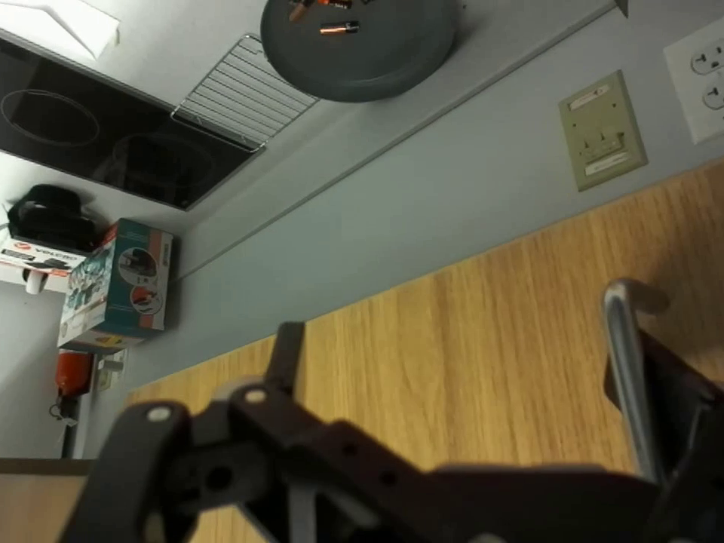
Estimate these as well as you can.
1. The black cooktop at [86, 139] closer than 600 millimetres to the lens?
A: No
B: Yes
A: No
2. How far does the camera sit from the bent metal handle at [627, 369]?
A: 298 millimetres
B: 602 millimetres
C: 147 millimetres
D: 73 millimetres
C: 147 millimetres
3. What's nearer the camera in this picture, the spot at pixel [129, 180] or the spot at pixel [13, 391]?
A: the spot at pixel [129, 180]
B: the spot at pixel [13, 391]
A: the spot at pixel [129, 180]
4. What distance is the spot at pixel [69, 94] from the camera at?
A: 1240 millimetres
B: 1820 millimetres
C: 845 millimetres
D: 2671 millimetres
C: 845 millimetres
5. Which is the more distant of the spot at pixel [179, 348] and the spot at pixel [148, 405]?
A: the spot at pixel [179, 348]
B: the spot at pixel [148, 405]
A: the spot at pixel [179, 348]
6. which is deeper the spot at pixel [71, 145] or the spot at pixel [682, 381]
A: the spot at pixel [71, 145]
B: the spot at pixel [682, 381]
A: the spot at pixel [71, 145]
7. Tell me the distance between the spot at pixel [129, 180] and the bent metal handle at [627, 369].
A: 390 millimetres
B: 1089 millimetres
C: 549 millimetres
D: 773 millimetres
B: 1089 millimetres
8. Please estimate how far the black cooktop at [86, 139] lies from the spot at pixel [69, 94].
A: 255 millimetres
B: 56 millimetres
C: 119 millimetres
D: 543 millimetres
C: 119 millimetres
